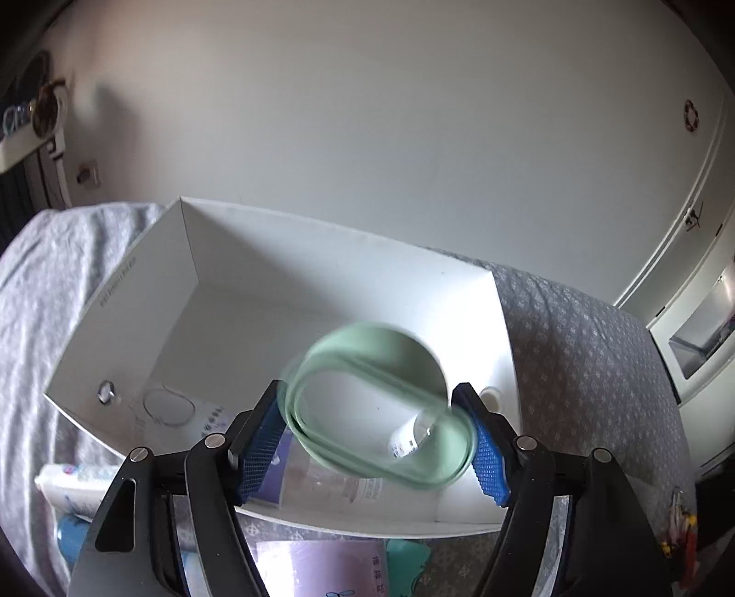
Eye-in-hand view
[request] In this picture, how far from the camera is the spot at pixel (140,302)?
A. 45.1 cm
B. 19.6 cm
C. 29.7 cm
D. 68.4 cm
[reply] B. 19.6 cm
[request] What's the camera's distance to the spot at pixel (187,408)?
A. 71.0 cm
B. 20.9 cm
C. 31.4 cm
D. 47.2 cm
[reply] B. 20.9 cm
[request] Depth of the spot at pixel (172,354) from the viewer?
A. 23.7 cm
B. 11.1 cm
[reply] A. 23.7 cm
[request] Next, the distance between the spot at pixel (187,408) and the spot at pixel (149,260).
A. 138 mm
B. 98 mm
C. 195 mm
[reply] A. 138 mm
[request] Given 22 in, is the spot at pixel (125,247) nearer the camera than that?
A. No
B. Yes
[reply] B. Yes
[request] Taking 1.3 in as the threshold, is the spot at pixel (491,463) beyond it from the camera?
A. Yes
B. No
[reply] A. Yes
